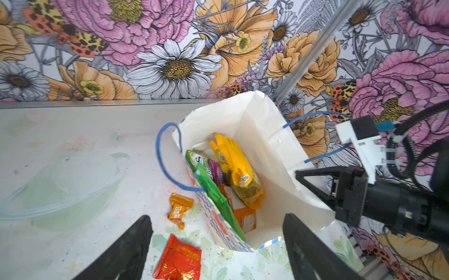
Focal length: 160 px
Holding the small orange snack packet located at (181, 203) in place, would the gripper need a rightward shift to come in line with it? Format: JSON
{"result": false}
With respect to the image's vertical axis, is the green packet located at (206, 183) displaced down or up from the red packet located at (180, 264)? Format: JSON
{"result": "up"}
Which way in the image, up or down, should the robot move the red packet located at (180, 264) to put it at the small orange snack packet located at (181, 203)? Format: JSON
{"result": "up"}
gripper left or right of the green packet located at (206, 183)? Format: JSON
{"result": "right"}
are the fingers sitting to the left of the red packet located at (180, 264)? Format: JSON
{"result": false}
